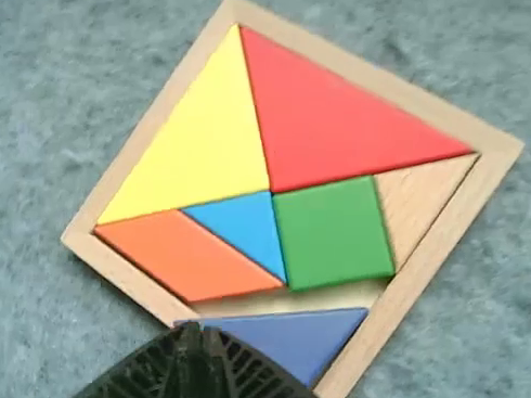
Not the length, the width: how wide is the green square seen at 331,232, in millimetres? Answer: 35 millimetres.
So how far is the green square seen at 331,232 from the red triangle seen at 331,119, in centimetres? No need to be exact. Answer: 4 centimetres.
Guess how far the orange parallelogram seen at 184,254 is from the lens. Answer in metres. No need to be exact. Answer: 0.18 metres.
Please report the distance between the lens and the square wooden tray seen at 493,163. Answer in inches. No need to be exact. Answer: 6 inches.
